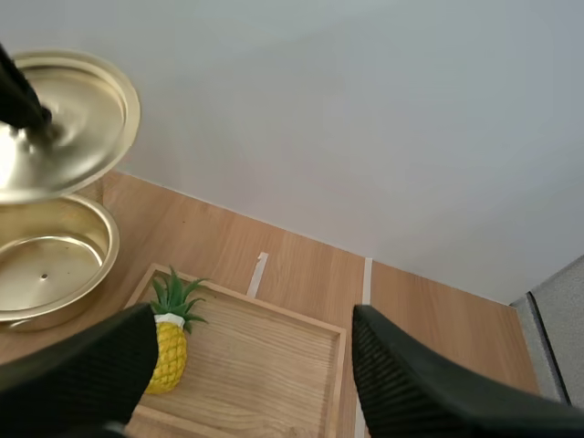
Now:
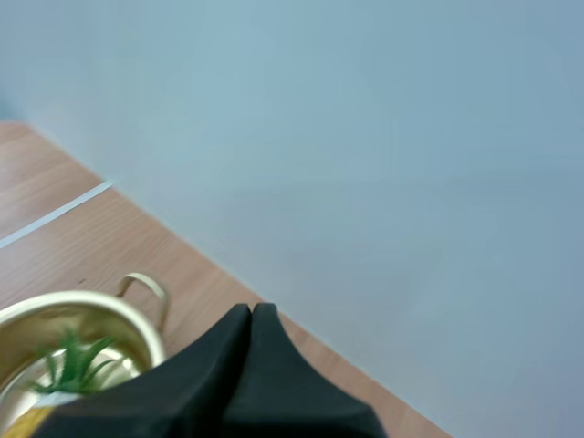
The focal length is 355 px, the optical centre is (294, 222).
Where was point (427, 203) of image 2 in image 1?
[268, 63]
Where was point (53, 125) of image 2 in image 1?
out of view
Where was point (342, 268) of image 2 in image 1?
[229, 130]
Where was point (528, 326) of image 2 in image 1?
[337, 129]
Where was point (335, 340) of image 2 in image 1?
[237, 197]
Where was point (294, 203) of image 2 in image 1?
[186, 87]
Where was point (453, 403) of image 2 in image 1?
[317, 210]
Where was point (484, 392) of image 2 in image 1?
[331, 191]
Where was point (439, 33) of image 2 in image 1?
out of view
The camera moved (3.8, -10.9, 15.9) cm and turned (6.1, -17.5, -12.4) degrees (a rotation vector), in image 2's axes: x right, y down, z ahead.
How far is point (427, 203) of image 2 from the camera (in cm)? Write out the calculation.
Match in image 1: (268, 63)
Lens distortion: small
Without the rotation = (268, 63) rotated by (-6.1, 17.5, 12.4) degrees = (407, 111)
Disparity in y = 111 - 203 = -92 px
Pixels from centre = 111 - 222 = -111 px
Depth = (focal length × move down - pixels from centre × move ahead) / disparity = (355 × (-10.9) - (-111) × 15.9) / (-92) = (-3869.5 - (-1764.9)) / (-92) = -2104.6 / (-92) = 22.9 cm
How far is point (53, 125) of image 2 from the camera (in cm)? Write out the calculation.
Match in image 1: out of view, so can't triangulate
Estimated depth ≈ 47.3 cm
